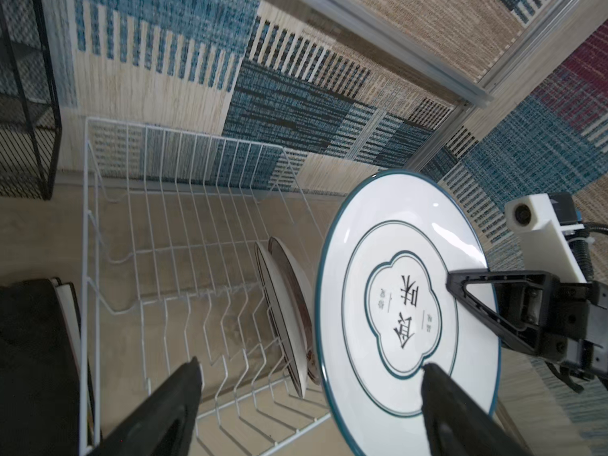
[request] Work out how far the spot at pixel (196, 259) is from the camera's viewpoint. In millimetres, please.
[reply] 470 millimetres, roughly.
[request] Work out how far the spot at pixel (31, 286) is from the camera's viewpoint. In millimetres, please.
[reply] 310 millimetres, roughly.
[request] Work out how far the spot at pixel (476, 412) is from the camera's viewpoint. In millimetres, please.
[reply] 67 millimetres, roughly.
[request] Work out how far the spot at pixel (570, 164) is from the camera's viewpoint. In millimetres, please.
[reply] 526 millimetres, roughly.
[request] Work out how far the spot at pixel (552, 222) is from the camera's viewpoint. In millimetres, please.
[reply] 241 millimetres, roughly.
[request] Work out how far the spot at pixel (141, 310) is from the camera's viewpoint. In millimetres, please.
[reply] 382 millimetres, roughly.
[request] 300 millimetres — is the spot at pixel (229, 191) closer than that to the camera?
[reply] no
[request] Calculate the distance from the spot at pixel (476, 412) to the spot at pixel (552, 222). In millimetres, please.
[reply] Looks like 258 millimetres.
